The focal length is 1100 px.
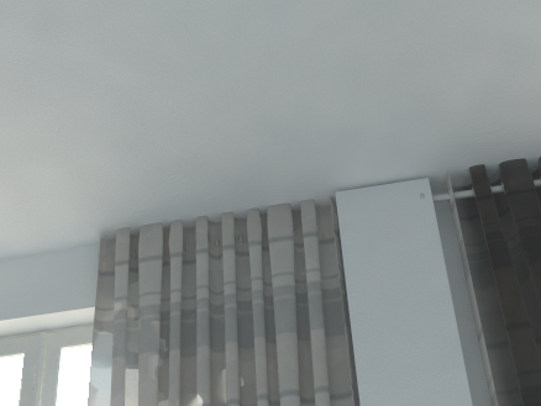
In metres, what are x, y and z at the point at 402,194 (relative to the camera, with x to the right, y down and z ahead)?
(0.52, -0.04, 4.32)

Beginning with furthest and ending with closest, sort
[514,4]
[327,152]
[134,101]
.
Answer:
1. [327,152]
2. [134,101]
3. [514,4]

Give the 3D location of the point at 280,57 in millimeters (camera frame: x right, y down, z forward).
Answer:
(37, -511, 3820)

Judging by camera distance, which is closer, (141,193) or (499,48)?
(499,48)

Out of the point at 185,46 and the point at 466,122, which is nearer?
the point at 185,46

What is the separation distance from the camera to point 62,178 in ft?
14.0

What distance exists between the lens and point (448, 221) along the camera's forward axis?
14.3 ft

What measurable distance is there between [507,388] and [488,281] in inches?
17.4

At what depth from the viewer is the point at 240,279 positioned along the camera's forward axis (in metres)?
4.32

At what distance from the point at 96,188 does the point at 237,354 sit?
88cm

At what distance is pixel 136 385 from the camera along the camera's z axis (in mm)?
4106

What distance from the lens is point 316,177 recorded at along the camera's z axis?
14.2 feet

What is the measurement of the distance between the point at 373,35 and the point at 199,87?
2.13 feet

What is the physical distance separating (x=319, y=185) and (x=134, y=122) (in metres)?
0.81

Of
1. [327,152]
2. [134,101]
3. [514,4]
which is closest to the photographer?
[514,4]

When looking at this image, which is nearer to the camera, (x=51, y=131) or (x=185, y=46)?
(x=185, y=46)

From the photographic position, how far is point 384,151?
423 cm

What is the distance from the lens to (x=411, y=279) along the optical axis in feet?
13.3

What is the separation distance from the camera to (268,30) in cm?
372

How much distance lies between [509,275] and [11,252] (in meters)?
2.05

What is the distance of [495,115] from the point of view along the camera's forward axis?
4.11m

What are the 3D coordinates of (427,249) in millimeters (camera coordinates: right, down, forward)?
(591, 175, 4130)

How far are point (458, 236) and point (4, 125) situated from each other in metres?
1.75
